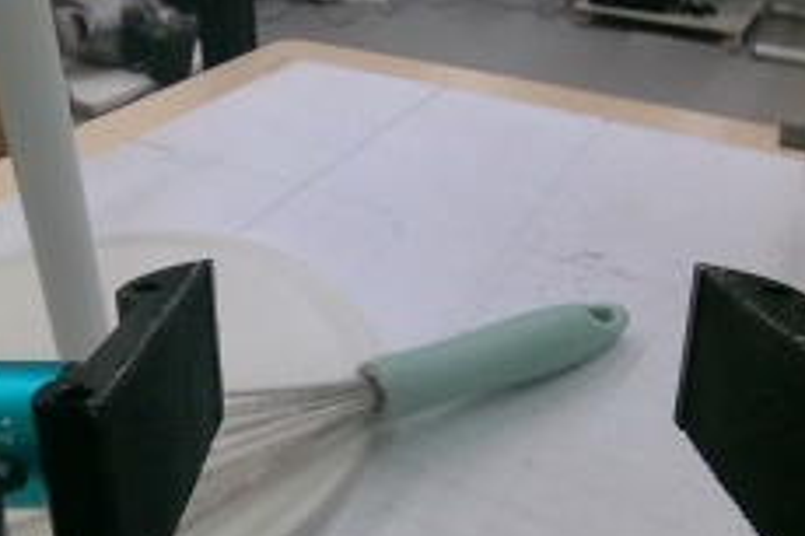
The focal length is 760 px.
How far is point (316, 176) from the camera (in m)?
0.443
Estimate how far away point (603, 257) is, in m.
0.376
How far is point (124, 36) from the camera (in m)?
2.327
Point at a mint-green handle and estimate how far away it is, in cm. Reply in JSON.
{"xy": [551, 338], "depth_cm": 28.7}
